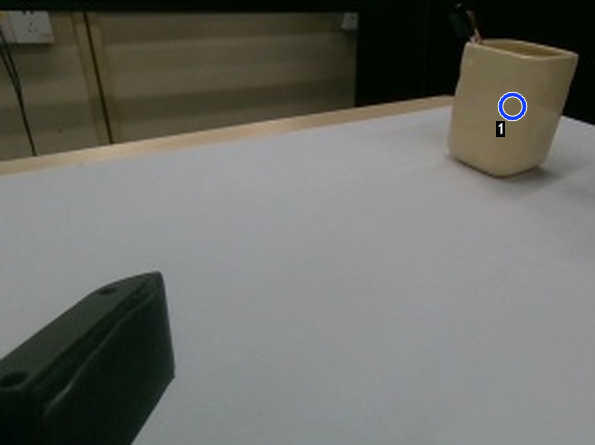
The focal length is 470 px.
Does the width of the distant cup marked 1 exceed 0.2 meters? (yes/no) no
